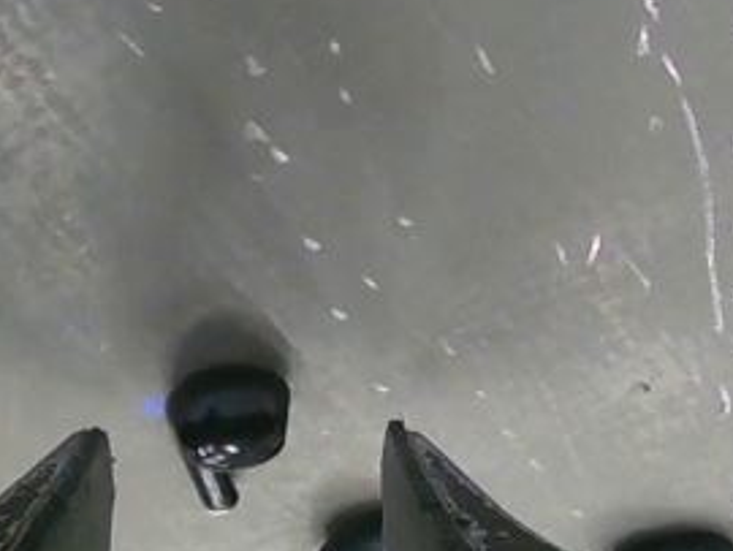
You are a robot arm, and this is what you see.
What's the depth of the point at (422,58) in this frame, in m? About 0.126 meters.
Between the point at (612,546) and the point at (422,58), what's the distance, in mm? About 98 millimeters.
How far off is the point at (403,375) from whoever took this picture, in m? About 0.157 meters.
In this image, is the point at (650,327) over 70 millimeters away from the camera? Yes.
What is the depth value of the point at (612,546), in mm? About 184 millimeters.
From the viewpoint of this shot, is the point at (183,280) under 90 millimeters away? No.
